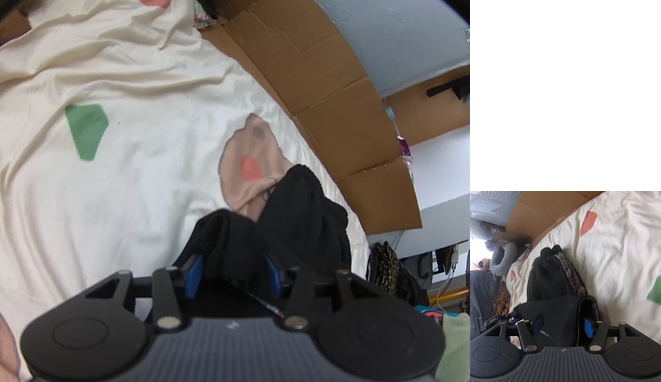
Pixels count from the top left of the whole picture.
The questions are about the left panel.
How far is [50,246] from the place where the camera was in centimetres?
10.3

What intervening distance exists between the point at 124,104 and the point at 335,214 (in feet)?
1.05

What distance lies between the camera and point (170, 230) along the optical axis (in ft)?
0.57

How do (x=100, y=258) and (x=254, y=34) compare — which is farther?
(x=254, y=34)

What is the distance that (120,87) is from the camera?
0.529 feet

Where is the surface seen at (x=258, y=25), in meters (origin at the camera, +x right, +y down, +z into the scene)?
(0.061, -0.420, 0.365)

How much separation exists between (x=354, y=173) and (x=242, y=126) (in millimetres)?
395

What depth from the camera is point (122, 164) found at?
0.517 feet

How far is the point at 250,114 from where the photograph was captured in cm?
30.0

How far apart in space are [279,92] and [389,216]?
456 millimetres

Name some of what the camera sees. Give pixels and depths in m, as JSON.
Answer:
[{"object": "cream bed cover", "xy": [141, 182], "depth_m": 0.167}]

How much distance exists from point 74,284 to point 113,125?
0.13m

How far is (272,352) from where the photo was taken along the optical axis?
0.05 meters

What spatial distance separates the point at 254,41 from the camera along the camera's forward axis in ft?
1.30

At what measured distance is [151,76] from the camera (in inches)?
7.27

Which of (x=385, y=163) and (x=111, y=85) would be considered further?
(x=385, y=163)

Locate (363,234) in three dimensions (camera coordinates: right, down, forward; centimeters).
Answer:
(37.0, 7.9, 52.6)

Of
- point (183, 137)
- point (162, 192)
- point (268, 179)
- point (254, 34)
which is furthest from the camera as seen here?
point (254, 34)
